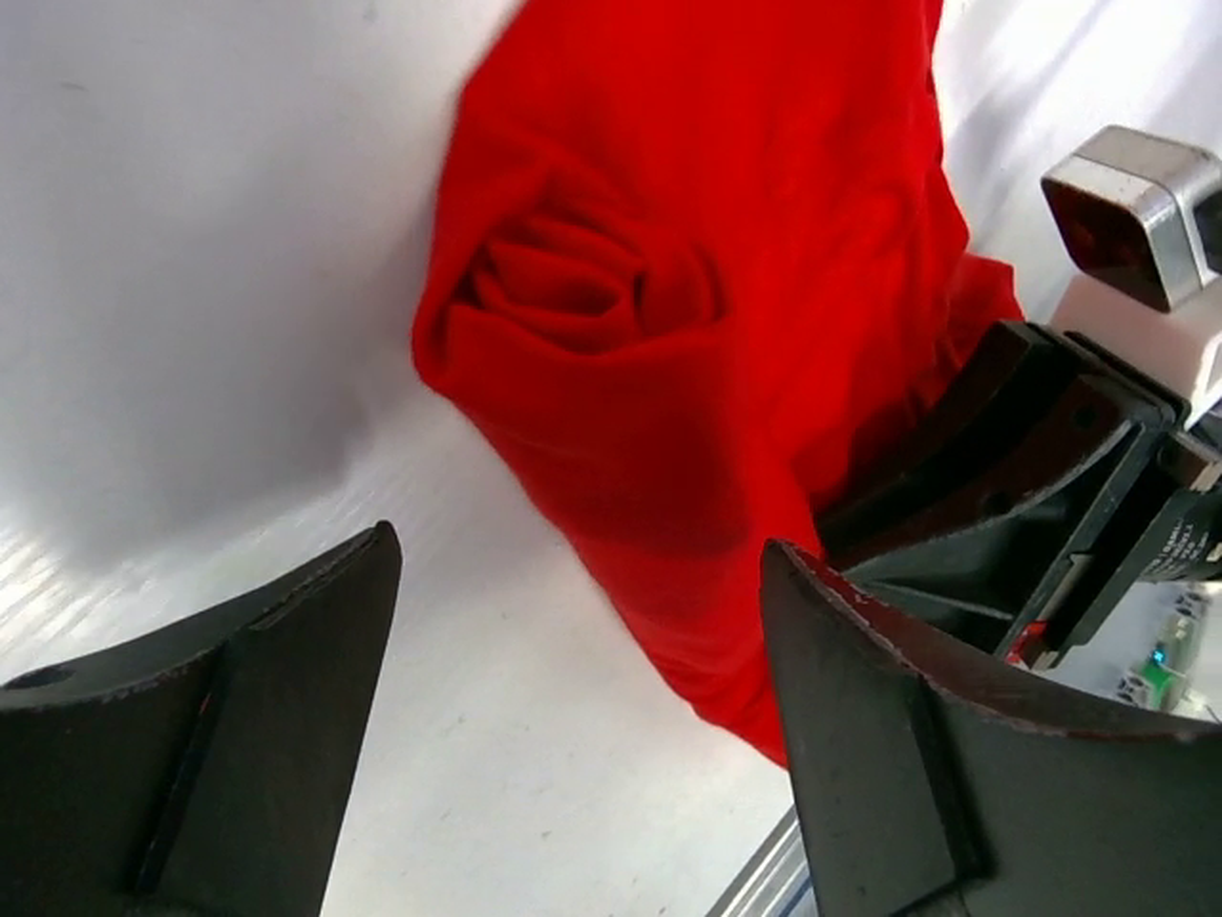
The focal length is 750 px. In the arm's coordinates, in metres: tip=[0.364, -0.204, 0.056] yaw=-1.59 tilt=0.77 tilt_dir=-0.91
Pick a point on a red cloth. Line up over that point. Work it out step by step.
Red cloth: pixel (707, 291)
Where the gripper would land: (470, 470)
Offset right in the image ≈ 0.054 m
Offset up in the image ≈ 0.042 m
Image right, in the arm's axes = (cos(yaw), sin(yaw)) = (cos(-1.59), sin(-1.59)) = (-0.019, -1.000)
Image up, in the arm's axes = (-sin(yaw), cos(yaw)) = (1.000, -0.019)
Move = offset right × image right + offset up × image up = 0.054 × (-0.019, -1.000) + 0.042 × (1.000, -0.019) = (0.041, -0.055) m
Goal = tip + move = (0.364, -0.204) + (0.041, -0.055) = (0.405, -0.259) m
Distance to move = √(0.041² + (-0.055)²) = 0.069 m
Lined up before moving (within 0.02 m)? 0.069 ≥ 0.02, so no
